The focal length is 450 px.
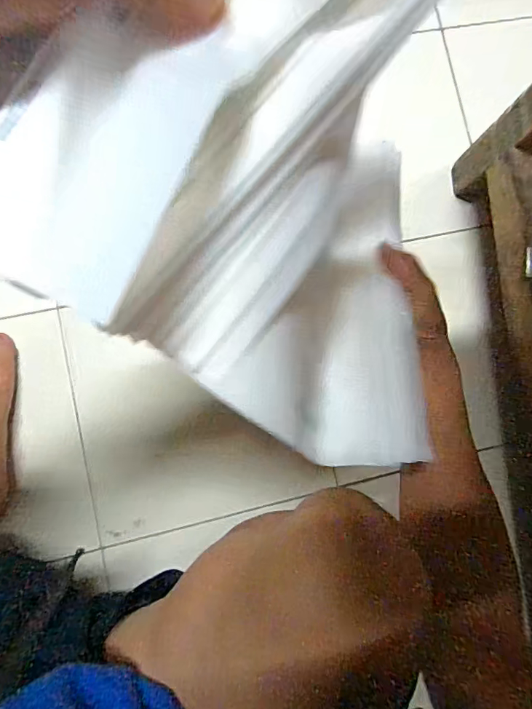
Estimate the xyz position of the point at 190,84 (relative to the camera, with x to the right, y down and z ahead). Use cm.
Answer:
(-2.6, -9.4, 15.5)

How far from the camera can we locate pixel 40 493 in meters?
0.552

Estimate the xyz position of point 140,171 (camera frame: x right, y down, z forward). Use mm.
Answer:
(-45, -66, 162)

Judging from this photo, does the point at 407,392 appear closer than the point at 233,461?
Yes

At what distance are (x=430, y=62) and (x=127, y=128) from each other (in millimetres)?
682

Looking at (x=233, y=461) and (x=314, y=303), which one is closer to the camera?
(x=314, y=303)

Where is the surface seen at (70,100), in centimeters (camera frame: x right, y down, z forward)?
(-6.0, -7.8, 13.9)

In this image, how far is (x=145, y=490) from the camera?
0.585 metres

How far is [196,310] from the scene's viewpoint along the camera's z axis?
19.4 cm

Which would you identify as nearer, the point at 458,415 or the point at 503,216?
the point at 458,415

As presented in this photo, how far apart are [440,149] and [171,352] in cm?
61.4

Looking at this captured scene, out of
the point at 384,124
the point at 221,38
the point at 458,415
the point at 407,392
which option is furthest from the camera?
the point at 384,124

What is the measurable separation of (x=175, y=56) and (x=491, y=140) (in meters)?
0.514

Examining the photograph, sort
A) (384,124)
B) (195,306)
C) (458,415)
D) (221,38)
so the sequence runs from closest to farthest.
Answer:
(221,38) → (195,306) → (458,415) → (384,124)

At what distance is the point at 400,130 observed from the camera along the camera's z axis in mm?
671

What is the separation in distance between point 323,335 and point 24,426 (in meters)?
0.418

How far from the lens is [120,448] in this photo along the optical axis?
0.585 meters

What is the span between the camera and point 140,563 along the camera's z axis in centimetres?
56.7

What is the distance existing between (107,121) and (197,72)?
36 millimetres

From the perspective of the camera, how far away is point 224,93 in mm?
160

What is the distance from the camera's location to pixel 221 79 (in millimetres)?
158

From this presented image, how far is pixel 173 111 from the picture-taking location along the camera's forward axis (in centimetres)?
15.8
